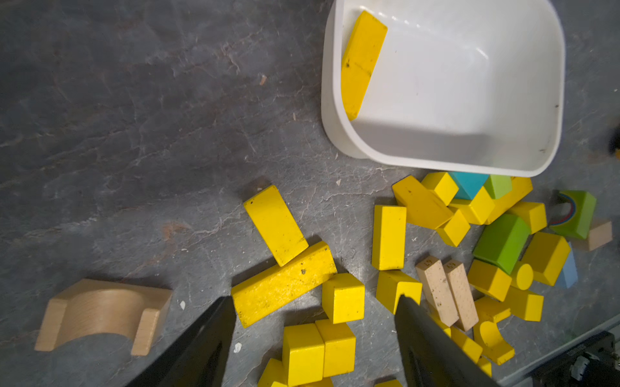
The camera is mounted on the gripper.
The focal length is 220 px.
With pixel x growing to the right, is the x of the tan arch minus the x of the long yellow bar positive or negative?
negative
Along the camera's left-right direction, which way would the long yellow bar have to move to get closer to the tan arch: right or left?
left
